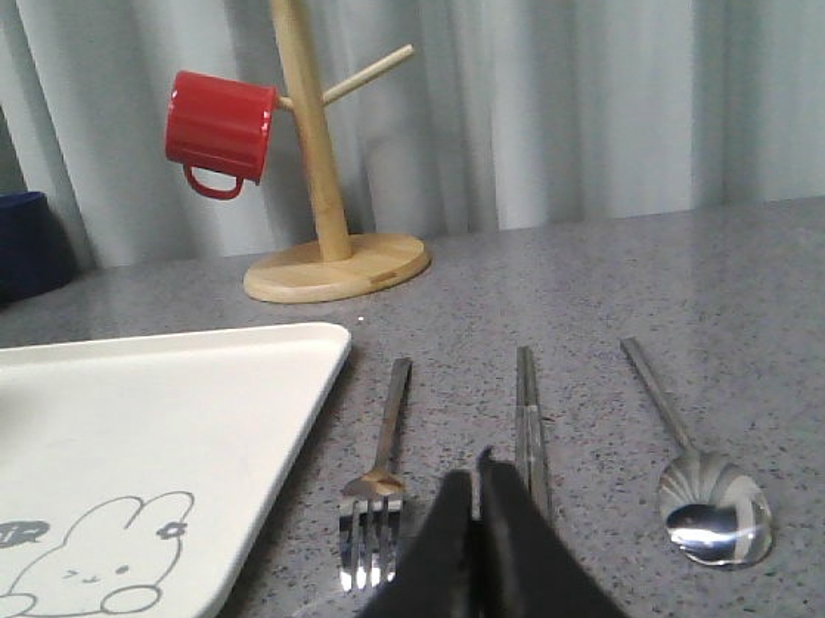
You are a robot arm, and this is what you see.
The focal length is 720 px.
jaw tips to the spoon at (713,508) forward along the gripper's axis - 123 millimeters
L/R of the fork handle at (402,367) w.r.t. gripper - left
the spoon at (713,508) left or right of hand - right
fingertip plane to the fork handle at (402,367) - 273 millimeters
